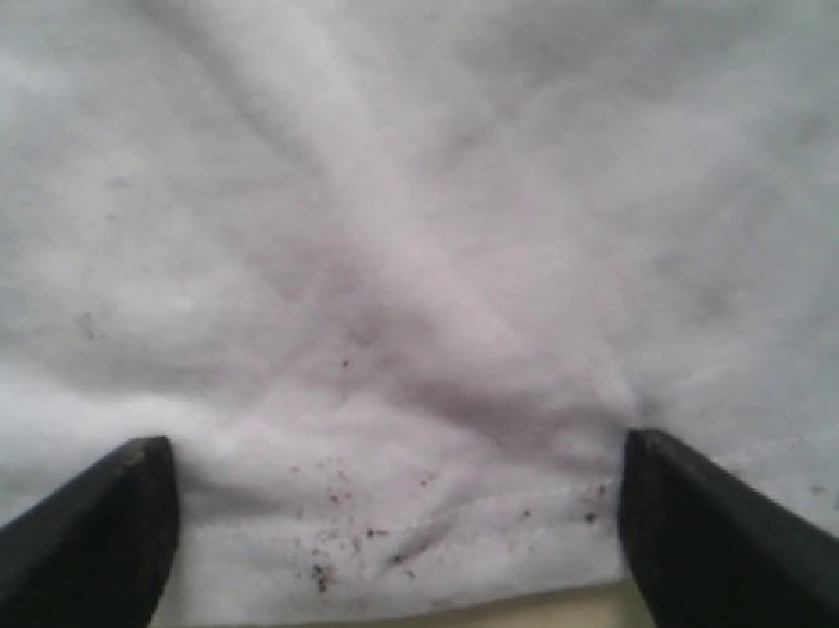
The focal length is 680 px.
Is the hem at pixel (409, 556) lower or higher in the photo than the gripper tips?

lower

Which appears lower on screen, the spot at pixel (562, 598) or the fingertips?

the spot at pixel (562, 598)

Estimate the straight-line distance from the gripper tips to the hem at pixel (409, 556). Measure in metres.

0.013 metres

